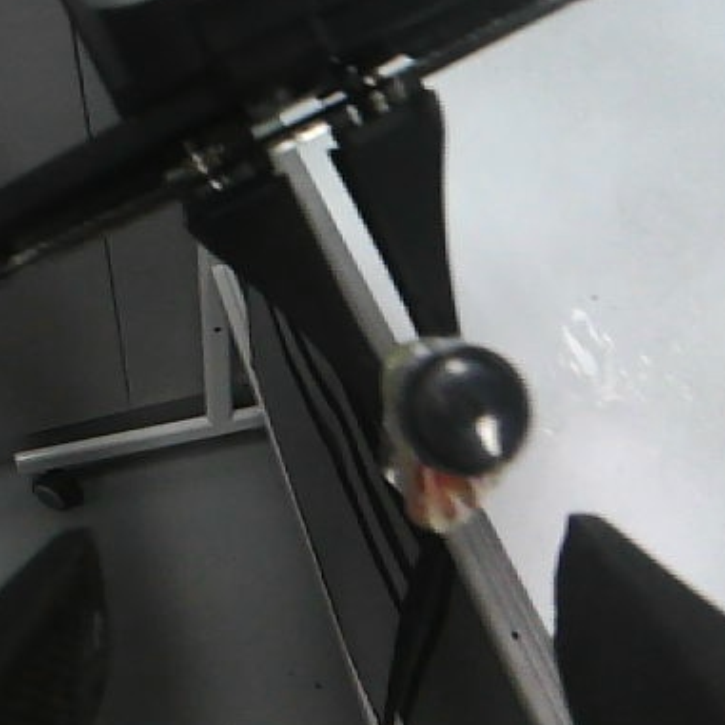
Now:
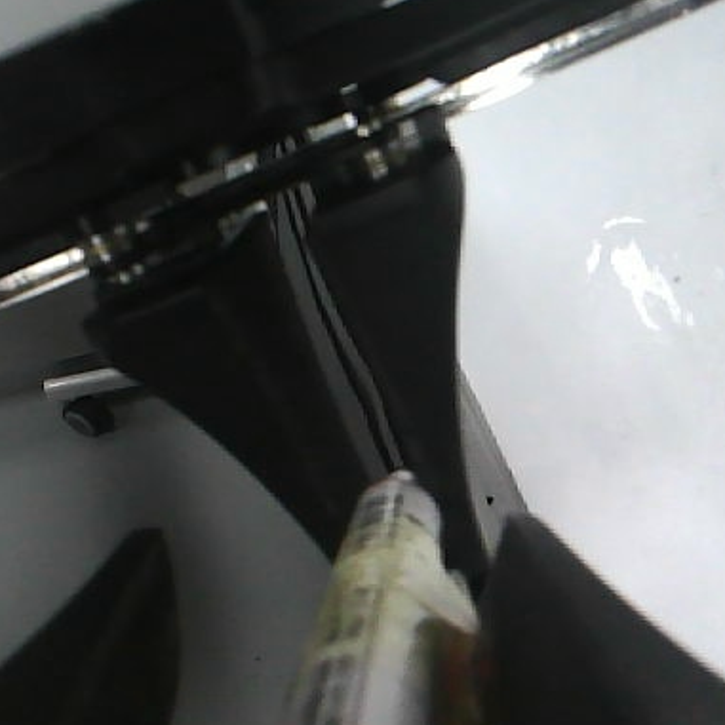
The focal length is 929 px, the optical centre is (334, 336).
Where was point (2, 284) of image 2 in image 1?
moved
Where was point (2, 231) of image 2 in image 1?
moved
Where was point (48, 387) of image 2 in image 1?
[19, 459]
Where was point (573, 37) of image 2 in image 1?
moved
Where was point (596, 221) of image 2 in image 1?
[528, 254]
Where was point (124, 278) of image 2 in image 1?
moved
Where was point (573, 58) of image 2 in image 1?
moved
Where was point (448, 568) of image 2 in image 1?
moved
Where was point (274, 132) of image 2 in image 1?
moved
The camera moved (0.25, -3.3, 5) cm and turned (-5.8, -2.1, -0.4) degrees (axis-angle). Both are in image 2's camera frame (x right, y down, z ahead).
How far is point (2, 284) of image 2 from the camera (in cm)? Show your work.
Match in image 1: it moved, so can't triangulate
Depth ≈ 14.0 cm
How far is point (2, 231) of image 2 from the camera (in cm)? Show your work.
Match in image 1: it moved, so can't triangulate
Depth ≈ 13.4 cm
